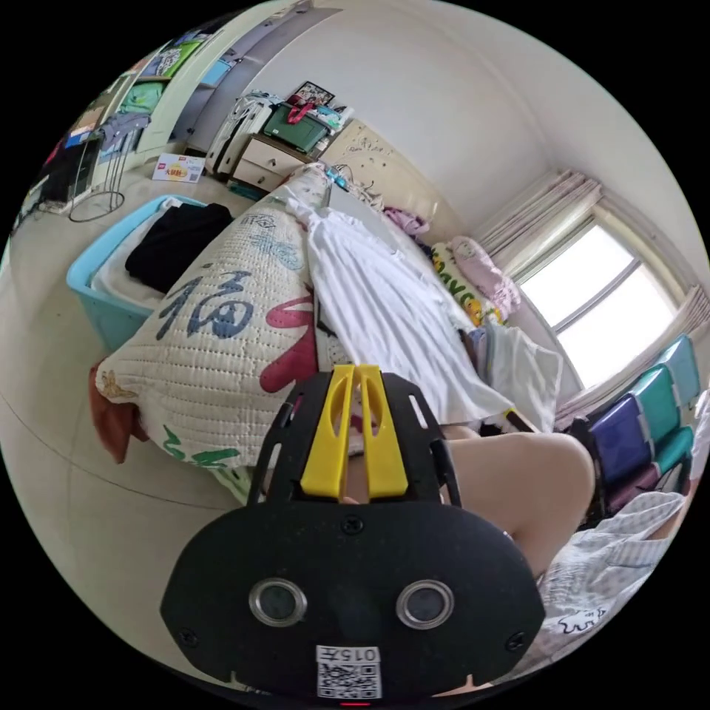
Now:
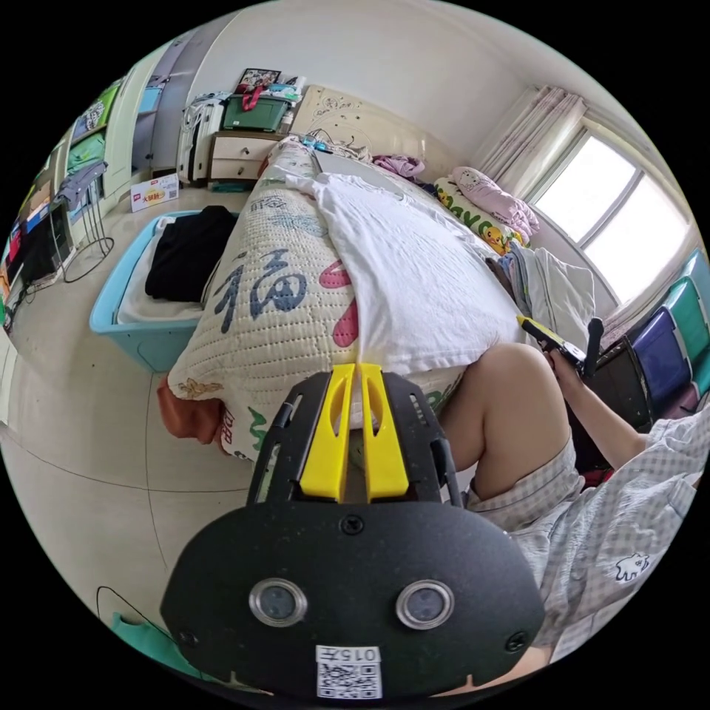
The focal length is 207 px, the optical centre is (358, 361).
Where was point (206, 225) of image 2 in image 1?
[205, 221]
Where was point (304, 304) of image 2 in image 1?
[241, 336]
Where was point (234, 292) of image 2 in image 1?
[182, 302]
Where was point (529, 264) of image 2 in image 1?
[499, 342]
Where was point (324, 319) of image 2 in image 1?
[256, 358]
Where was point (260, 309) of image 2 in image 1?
[197, 328]
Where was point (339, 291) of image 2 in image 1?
[282, 331]
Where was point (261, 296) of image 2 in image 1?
[203, 314]
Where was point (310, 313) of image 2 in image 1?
[244, 348]
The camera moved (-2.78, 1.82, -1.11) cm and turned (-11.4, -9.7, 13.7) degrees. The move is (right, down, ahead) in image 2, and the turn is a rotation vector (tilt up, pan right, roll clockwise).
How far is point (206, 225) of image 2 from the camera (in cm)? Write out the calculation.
Match in image 1: (205, 221)
Lens distortion: too large to triangulate
Estimated depth ≈ 43.4 cm
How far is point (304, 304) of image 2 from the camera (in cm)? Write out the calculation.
Match in image 1: (241, 336)
Lens distortion: too large to triangulate
Estimated depth ≈ 17.5 cm
